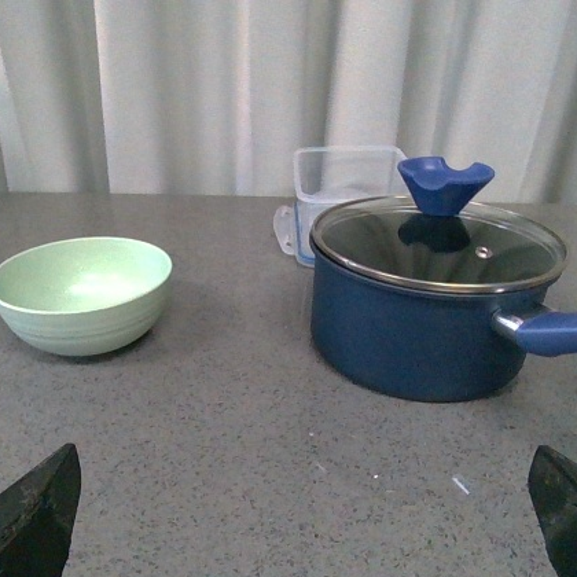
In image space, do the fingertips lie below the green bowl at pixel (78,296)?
yes

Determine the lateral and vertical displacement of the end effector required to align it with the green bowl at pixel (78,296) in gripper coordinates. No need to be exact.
153 mm left, 132 mm down

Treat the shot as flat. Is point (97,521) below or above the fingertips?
below

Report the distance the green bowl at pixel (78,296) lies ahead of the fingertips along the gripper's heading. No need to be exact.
341 mm

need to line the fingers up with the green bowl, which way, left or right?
left

